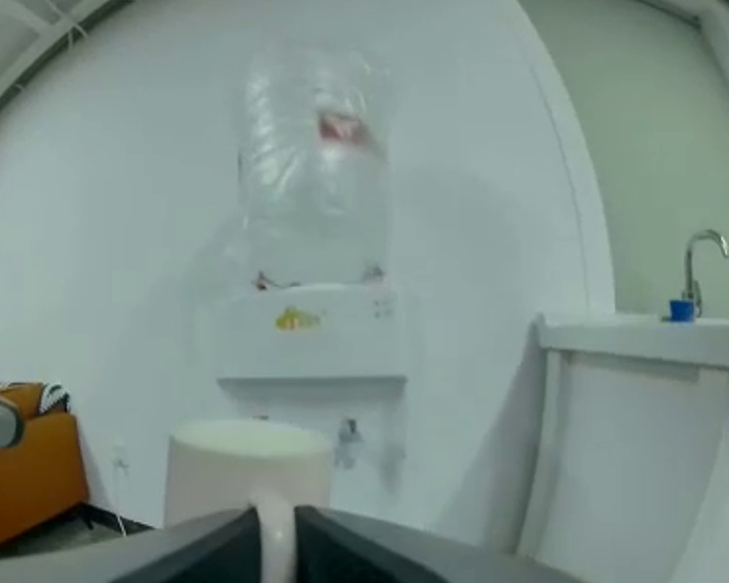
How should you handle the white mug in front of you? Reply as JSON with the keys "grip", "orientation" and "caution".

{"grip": "hold the handle firmly but gently", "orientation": "keep it upright", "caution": "avoid knocking it against the dispenser, as it may break or spill"}

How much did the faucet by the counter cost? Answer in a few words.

Can't tell from the photo.

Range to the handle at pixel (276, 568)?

The depth is 7.5 centimetres.

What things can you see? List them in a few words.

White mug, water dispenser with clear bottle, faucet, blue item, counter, orange seat

